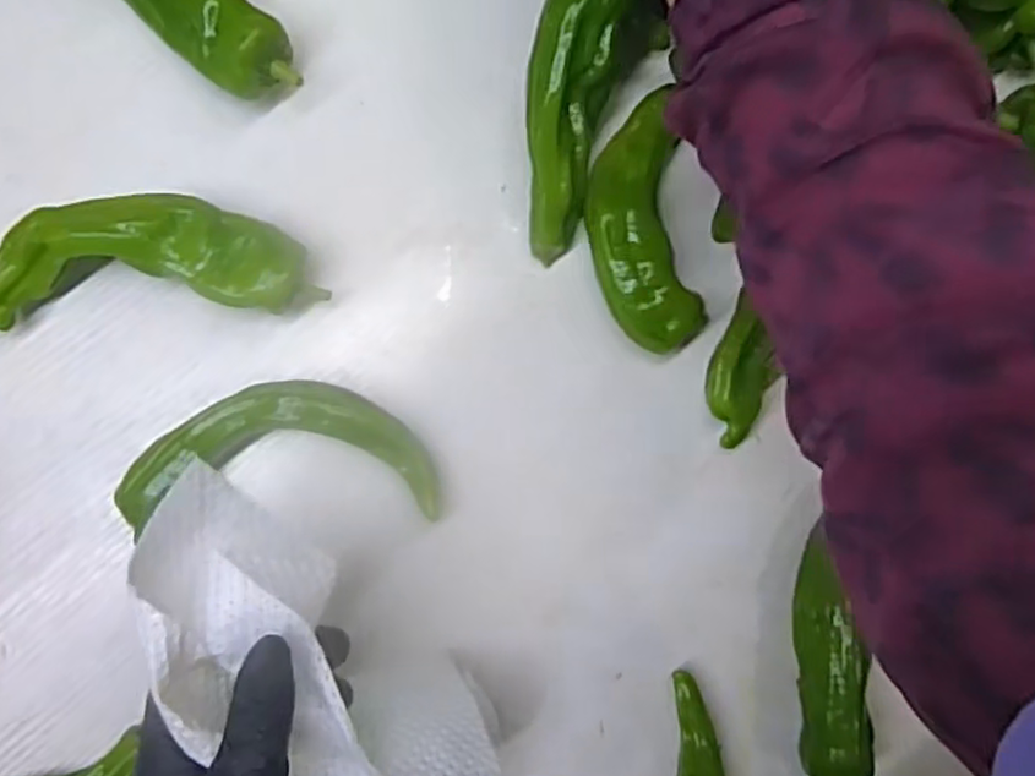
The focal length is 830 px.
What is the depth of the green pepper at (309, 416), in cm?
39.4
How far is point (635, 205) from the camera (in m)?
0.374
